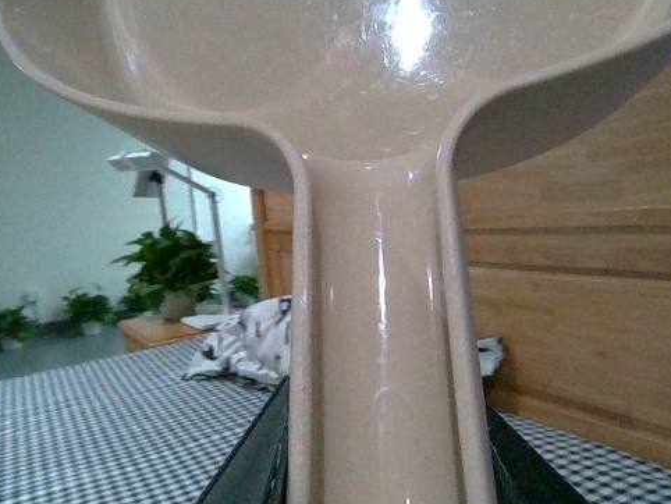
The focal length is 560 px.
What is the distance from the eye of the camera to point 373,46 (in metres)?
0.17

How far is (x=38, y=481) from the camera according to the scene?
815 mm

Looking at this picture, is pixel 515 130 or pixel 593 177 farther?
pixel 593 177

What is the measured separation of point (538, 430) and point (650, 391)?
18.3cm

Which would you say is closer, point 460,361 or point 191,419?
point 460,361

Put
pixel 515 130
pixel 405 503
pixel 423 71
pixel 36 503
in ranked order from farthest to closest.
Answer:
pixel 36 503
pixel 423 71
pixel 515 130
pixel 405 503

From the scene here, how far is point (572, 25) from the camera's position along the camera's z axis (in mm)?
163

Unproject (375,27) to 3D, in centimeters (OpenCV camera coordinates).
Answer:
(1.2, -7.0, 17.7)

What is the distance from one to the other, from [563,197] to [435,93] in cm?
70.4

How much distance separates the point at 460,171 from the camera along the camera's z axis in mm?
118

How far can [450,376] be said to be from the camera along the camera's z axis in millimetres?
85

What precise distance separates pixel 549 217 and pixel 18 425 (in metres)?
1.07

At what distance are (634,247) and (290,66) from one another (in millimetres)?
685

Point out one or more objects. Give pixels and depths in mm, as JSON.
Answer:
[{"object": "pink dustpan", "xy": [366, 63], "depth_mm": 174}]

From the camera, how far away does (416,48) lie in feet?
0.56

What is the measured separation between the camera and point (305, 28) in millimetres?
183

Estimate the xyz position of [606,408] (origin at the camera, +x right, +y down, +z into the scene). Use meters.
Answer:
(0.375, 0.217, 0.763)

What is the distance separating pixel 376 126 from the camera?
163mm
